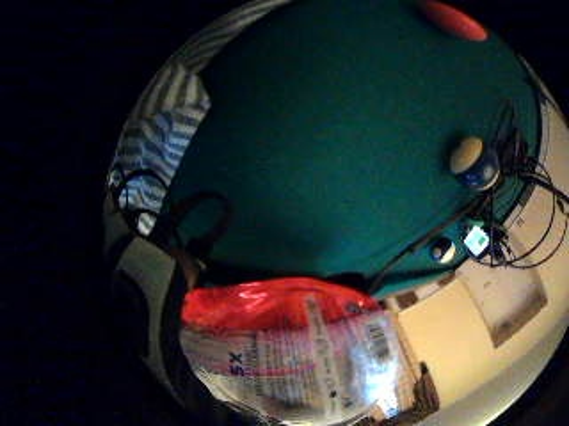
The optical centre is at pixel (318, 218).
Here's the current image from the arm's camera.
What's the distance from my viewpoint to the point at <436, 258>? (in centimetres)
21.1 centimetres

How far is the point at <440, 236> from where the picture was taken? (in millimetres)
209 millimetres

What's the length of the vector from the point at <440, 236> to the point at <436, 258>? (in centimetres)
4.5 centimetres

